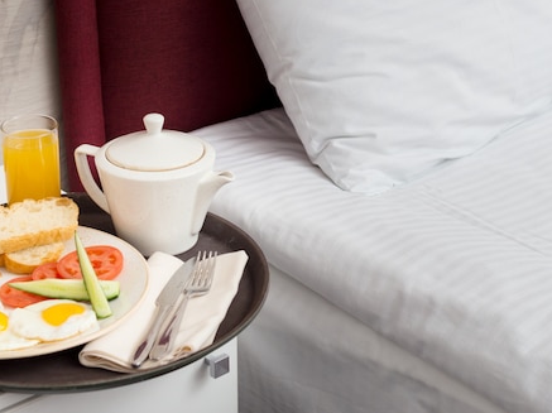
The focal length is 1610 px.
Q: How broad is the white cloth napkin near x=191, y=323?
A: 0.10 m
Q: The white teapot near x=153, y=185 width?
A: 0.15 m
Q: How far off is the breakfast tray near x=68, y=360 from the white cloth napkin near x=191, y=323?
A: 0.13 m
